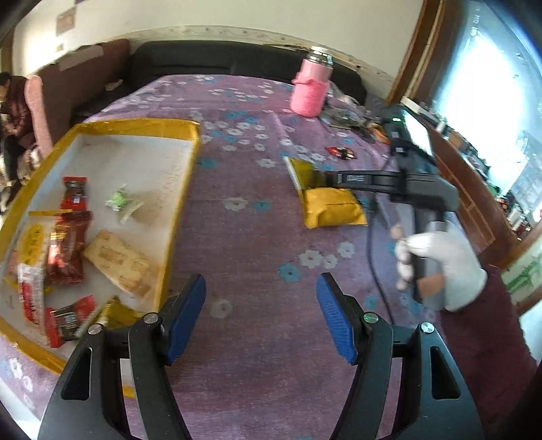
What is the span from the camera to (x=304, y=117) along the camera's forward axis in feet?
1.495

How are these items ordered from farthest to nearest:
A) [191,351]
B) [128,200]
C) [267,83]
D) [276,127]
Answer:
[267,83], [276,127], [128,200], [191,351]

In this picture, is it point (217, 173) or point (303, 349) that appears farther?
point (217, 173)

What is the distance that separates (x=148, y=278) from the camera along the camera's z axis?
0.154 meters

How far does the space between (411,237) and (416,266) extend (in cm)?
3.2

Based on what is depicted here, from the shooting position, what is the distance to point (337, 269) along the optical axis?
0.212 m

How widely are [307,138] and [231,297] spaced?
32.8cm

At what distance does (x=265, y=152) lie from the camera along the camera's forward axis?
1.046ft

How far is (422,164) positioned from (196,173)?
26.0 cm

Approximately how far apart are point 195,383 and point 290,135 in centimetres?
39.1

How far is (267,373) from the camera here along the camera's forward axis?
0.133 meters

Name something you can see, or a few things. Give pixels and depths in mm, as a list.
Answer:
- tan cracker pack [119, 267]: 147 mm
- yellow-rimmed tray [183, 190]: 179 mm
- big yellow bag [330, 206]: 239 mm
- purple flowered tablecloth [257, 237]: 218 mm

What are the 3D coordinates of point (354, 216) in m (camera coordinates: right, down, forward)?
(0.118, -0.008, 0.248)

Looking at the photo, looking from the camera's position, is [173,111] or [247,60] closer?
[173,111]

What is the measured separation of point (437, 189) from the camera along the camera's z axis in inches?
5.11

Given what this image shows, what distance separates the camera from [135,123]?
0.250 m

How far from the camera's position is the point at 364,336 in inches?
2.51

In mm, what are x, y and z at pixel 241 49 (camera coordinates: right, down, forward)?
(-142, -1210, 1092)
